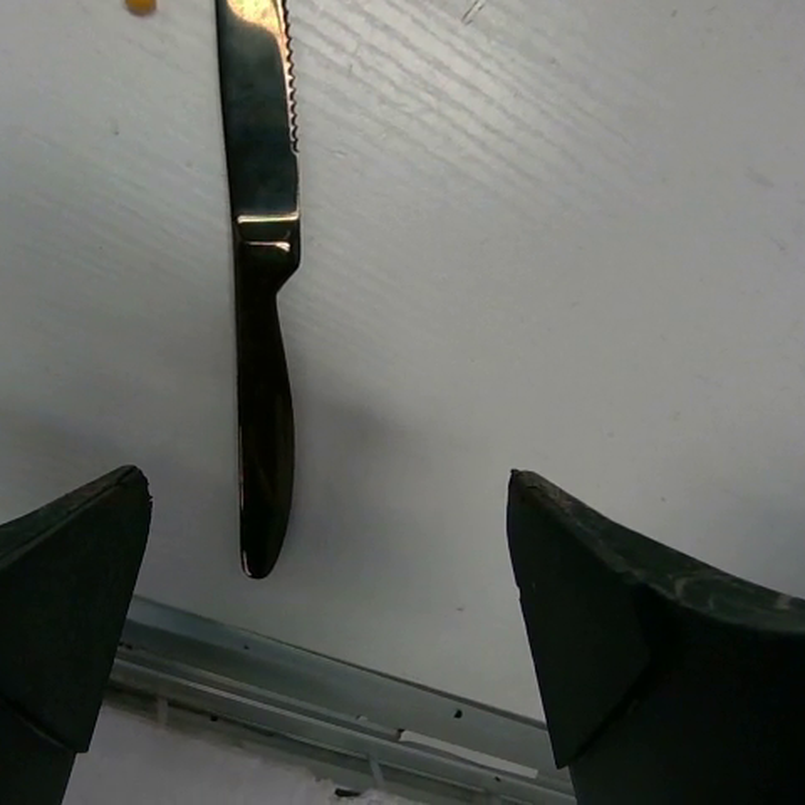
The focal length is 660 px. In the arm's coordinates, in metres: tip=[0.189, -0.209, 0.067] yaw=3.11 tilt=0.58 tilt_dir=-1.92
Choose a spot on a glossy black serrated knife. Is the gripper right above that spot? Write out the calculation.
Glossy black serrated knife: at (254, 37)
Where the gripper would land: (295, 403)
Offset right in the picture ≈ -0.008 m
Offset up in the picture ≈ 0.100 m
Picture right, in the arm's axes = (cos(yaw), sin(yaw)) = (cos(3.11), sin(3.11)) = (-1.000, 0.032)
Picture up, in the arm's axes = (-sin(yaw), cos(yaw)) = (-0.032, -1.000)
Move = offset right × picture right + offset up × picture up = -0.008 × (-1.000, 0.032) + 0.100 × (-0.032, -1.000) = (0.005, -0.100) m
Goal = tip + move = (0.189, -0.209) + (0.005, -0.100) = (0.194, -0.309) m
Distance to move = √(0.005² + (-0.100)²) = 0.100 m
Lined up (within 0.02 m)? 0.100 ≥ 0.02, so no
